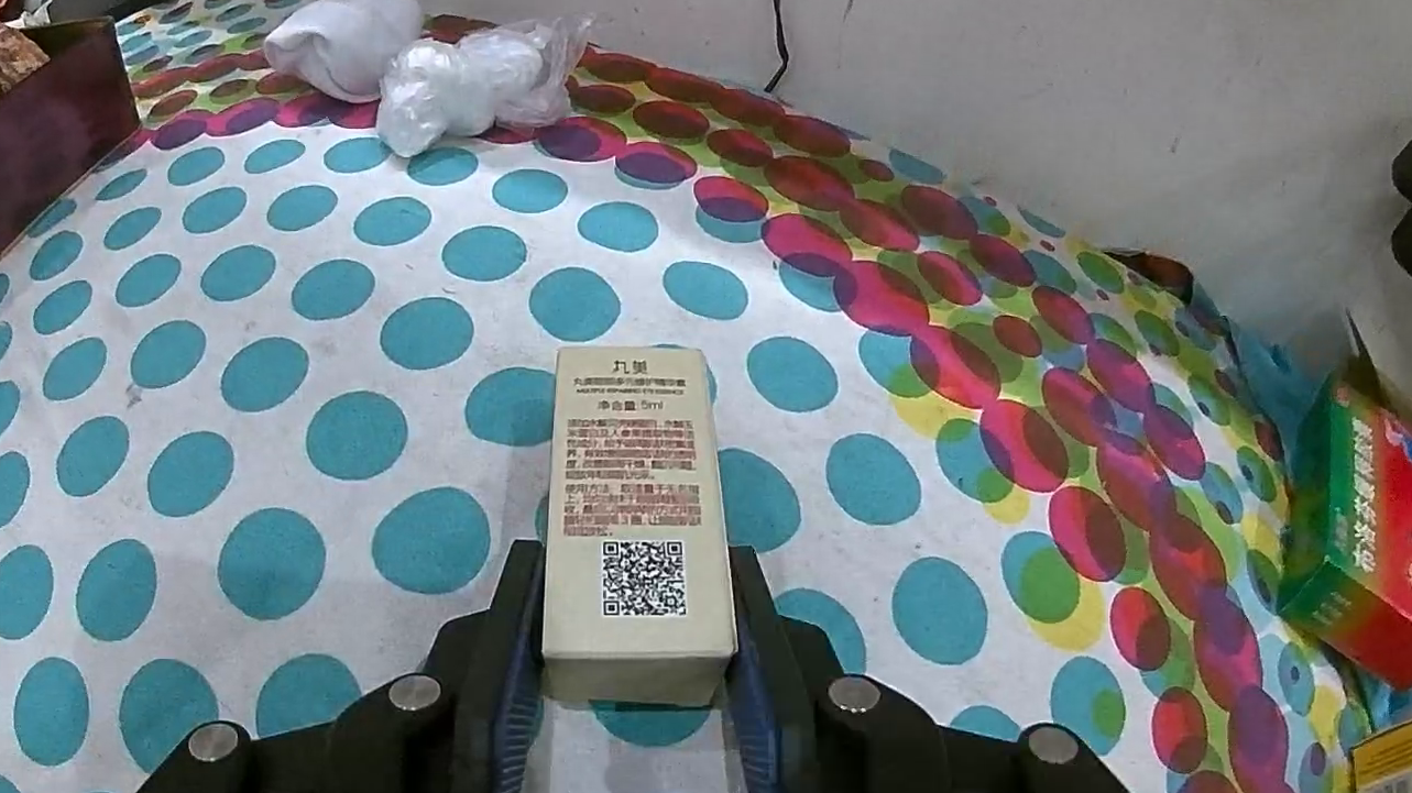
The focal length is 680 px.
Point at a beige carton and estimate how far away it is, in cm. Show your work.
Position in the image: (639, 528)
Edges: (547, 523), (724, 526)
Size in the image = √((724 − 547)² + (526 − 523)²) = 177 px
True size ≈ 2.8 cm
Depth = focal length × true size / size in the image = 680 × 2.8 / 177 = 10.8 cm
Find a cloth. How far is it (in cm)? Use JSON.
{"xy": [194, 418], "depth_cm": 14.3}
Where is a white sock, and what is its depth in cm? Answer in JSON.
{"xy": [348, 39], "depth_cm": 21.1}
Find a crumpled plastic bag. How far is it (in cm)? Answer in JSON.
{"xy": [469, 83], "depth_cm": 20.5}
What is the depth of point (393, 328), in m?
0.167
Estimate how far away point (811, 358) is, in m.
0.174
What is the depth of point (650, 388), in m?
0.125
